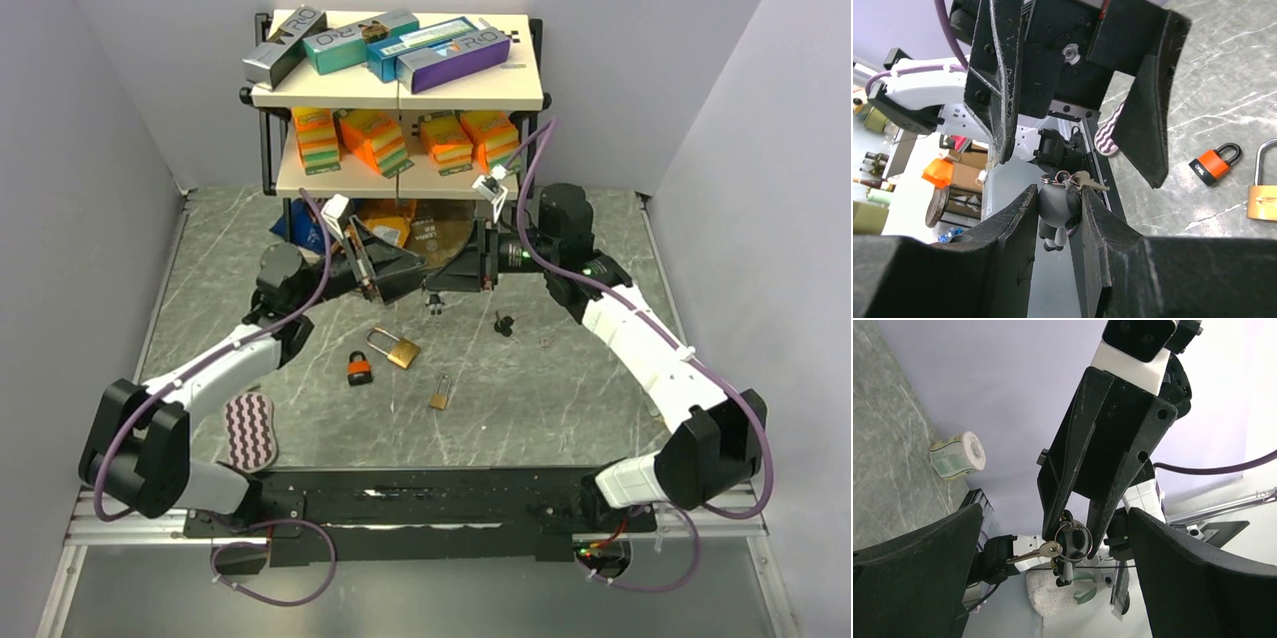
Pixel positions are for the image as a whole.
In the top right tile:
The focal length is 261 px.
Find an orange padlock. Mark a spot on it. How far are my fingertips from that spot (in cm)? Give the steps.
Where the fingertips would meet: pixel (1060, 190), depth ≈ 14.9 cm
Orange padlock: pixel (1214, 162), depth ≈ 39.6 cm
Ahead = object depth - fingertip depth = 39.6 - 14.9 = 24.7 cm
Right of the fingertips ≈ 22.7 cm
Down from the fingertips ≈ -1.1 cm
Total distance = √(ahead² + right² + down²) = √(24.7² + 22.7² + (-1.1)²) = 33.6 cm
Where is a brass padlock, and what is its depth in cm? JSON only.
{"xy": [1264, 192], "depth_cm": 33.9}
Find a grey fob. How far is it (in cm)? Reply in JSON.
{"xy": [1053, 221], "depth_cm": 13.4}
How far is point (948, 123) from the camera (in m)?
0.460
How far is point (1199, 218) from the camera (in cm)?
40.5
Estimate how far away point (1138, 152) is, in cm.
17.5
